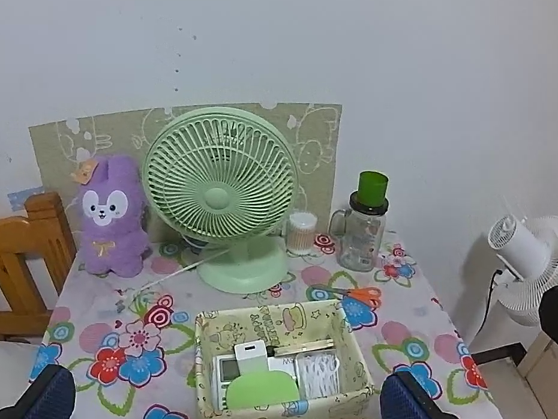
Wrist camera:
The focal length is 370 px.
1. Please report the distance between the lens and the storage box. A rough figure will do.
20 in
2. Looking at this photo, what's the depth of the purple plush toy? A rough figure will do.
26 in
